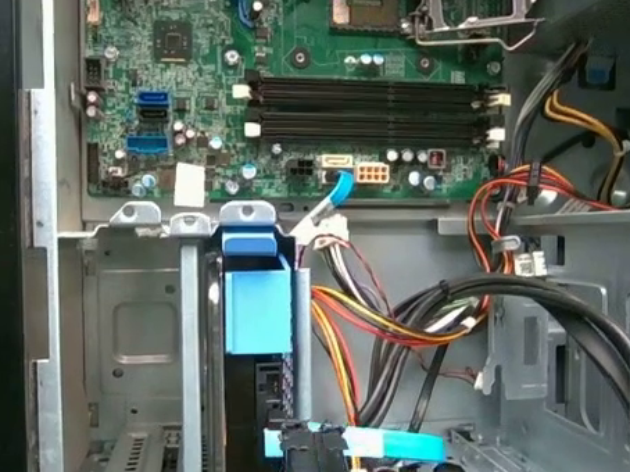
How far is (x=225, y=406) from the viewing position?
17.6 centimetres

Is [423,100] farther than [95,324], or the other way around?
[423,100]

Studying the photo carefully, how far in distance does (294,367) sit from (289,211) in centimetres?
15.7

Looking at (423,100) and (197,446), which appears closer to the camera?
(197,446)

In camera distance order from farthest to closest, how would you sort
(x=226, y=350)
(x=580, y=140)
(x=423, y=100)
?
(x=580, y=140), (x=423, y=100), (x=226, y=350)

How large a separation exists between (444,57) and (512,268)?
0.434 ft

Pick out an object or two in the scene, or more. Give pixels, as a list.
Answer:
- light-blue flat cable (382, 443)

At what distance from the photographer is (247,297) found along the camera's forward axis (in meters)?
0.173

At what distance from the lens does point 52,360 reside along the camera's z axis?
0.152 metres

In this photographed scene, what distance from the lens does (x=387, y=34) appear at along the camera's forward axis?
13.04 inches

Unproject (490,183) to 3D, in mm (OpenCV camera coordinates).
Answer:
(100, -30, 322)

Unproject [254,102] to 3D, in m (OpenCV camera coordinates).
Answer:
(-0.034, -0.075, 0.310)

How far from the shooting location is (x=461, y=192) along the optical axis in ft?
1.125

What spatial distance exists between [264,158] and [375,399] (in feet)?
0.474

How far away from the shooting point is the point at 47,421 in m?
0.151

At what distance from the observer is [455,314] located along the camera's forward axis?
32.1 cm

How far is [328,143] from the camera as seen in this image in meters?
0.322

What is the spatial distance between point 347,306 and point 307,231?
42mm
